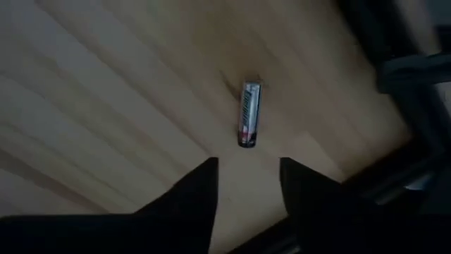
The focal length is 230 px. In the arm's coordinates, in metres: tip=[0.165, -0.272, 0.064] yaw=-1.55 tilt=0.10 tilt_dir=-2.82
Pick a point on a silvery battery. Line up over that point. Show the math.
Silvery battery: pixel (249, 113)
Spot straight below the gripper: (238, 112)
Error right in the picture ≈ 0.008 m
Error up in the picture ≈ 0.001 m
Picture right, in the arm's axes = (cos(yaw), sin(yaw)) = (cos(-1.55), sin(-1.55)) = (0.021, -1.000)
Picture up, in the arm's axes = (-sin(yaw), cos(yaw)) = (1.000, 0.021)
Move = error right × picture right + error up × picture up = 0.008 × (0.021, -1.000) + 0.001 × (1.000, 0.021) = (0.001, -0.008) m
Goal = tip + move = (0.165, -0.272) + (0.001, -0.008) = (0.166, -0.280) m
Length of the move = √(0.001² + (-0.008)²) = 0.008 m
Lined up to begin with (within 0.02 m)? 0.008 < 0.02, so yes
